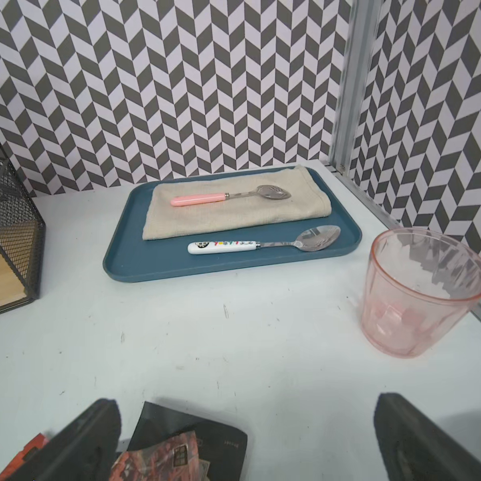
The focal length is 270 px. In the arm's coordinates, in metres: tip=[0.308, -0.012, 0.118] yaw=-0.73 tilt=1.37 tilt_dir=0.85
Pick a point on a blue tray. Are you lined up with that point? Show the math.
Blue tray: pixel (136, 259)
Going straight down, the gripper lands: below the image
Error right in the image ≈ -0.113 m
Error up in the image ≈ 0.203 m
Image right, in the arm's axes = (cos(yaw), sin(yaw)) = (cos(-0.73), sin(-0.73)) = (0.745, -0.667)
Image up, in the arm's axes = (-sin(yaw), cos(yaw)) = (0.667, 0.745)
Move = error right × image right + error up × image up = -0.113 × (0.745, -0.667) + 0.203 × (0.667, 0.745) = (0.051, 0.227) m
New position = tip + move = (0.308, -0.012) + (0.051, 0.227) = (0.359, 0.215) m
Distance to move = √(0.051² + 0.227²) = 0.233 m
Lined up (within 0.02 m)? 0.233 ≥ 0.02, so no
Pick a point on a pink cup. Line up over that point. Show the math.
Pink cup: pixel (425, 304)
Going straight down, the gripper lands: below the image
Error right in the image ≈ 0.125 m
Error up in the image ≈ 0.074 m
Image right, in the arm's axes = (cos(yaw), sin(yaw)) = (cos(-0.73), sin(-0.73)) = (0.745, -0.667)
Image up, in the arm's axes = (-sin(yaw), cos(yaw)) = (0.667, 0.745)
Move = error right × image right + error up × image up = 0.125 × (0.745, -0.667) + 0.074 × (0.667, 0.745) = (0.142, -0.028) m
New position = tip + move = (0.308, -0.012) + (0.142, -0.028) = (0.450, -0.040) m
Distance to move = √(0.142² + (-0.028)²) = 0.145 m
Lined up before the move (within 0.02 m)? 0.145 ≥ 0.02, so no
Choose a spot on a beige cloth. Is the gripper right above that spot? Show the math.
Beige cloth: pixel (171, 221)
Going straight down, the gripper lands: below the image
Error right in the image ≈ -0.080 m
Error up in the image ≈ 0.264 m
Image right, in the arm's axes = (cos(yaw), sin(yaw)) = (cos(-0.73), sin(-0.73)) = (0.745, -0.667)
Image up, in the arm's axes = (-sin(yaw), cos(yaw)) = (0.667, 0.745)
Move = error right × image right + error up × image up = -0.080 × (0.745, -0.667) + 0.264 × (0.667, 0.745) = (0.116, 0.250) m
New position = tip + move = (0.308, -0.012) + (0.116, 0.250) = (0.424, 0.238) m
Distance to move = √(0.116² + 0.250²) = 0.276 m
Lined up (within 0.02 m)? 0.276 ≥ 0.02, so no
